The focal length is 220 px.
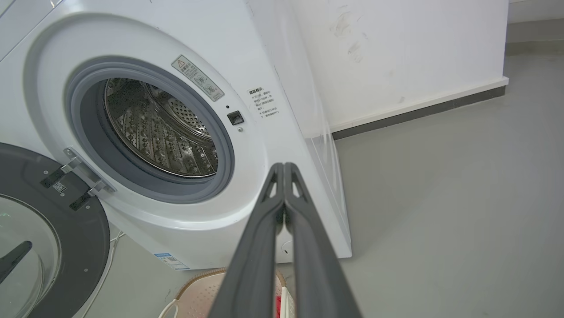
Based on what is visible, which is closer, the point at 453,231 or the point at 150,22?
the point at 150,22

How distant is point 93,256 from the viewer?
0.504m

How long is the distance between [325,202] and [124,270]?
979mm

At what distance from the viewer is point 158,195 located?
1.735 feet

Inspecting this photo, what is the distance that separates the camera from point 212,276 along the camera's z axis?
55.7 cm

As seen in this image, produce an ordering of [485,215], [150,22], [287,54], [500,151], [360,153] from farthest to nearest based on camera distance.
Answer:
[360,153] > [500,151] > [485,215] > [287,54] > [150,22]

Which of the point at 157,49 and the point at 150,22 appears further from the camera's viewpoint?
the point at 157,49

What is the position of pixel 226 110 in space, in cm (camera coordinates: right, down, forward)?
(-9.3, -8.1, 36.2)

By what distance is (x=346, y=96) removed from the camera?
35.85 inches

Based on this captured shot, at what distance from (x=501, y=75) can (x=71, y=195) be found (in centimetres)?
138.5

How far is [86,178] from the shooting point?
500 mm

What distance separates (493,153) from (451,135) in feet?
0.479

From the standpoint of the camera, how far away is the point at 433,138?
31.82 inches

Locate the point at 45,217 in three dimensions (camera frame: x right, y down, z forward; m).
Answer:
(-0.499, 0.124, 0.437)

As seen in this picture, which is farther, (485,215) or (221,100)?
(485,215)

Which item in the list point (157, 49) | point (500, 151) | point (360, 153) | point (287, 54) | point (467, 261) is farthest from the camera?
point (360, 153)

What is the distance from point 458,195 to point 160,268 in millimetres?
1046

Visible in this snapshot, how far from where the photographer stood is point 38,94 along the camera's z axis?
1.266ft

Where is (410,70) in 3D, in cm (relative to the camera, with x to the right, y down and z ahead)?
(48.1, -33.3, 81.6)

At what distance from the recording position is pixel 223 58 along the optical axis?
0.290 metres

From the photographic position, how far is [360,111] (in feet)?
3.093

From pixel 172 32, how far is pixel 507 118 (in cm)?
103.1

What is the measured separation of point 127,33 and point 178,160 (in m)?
0.535
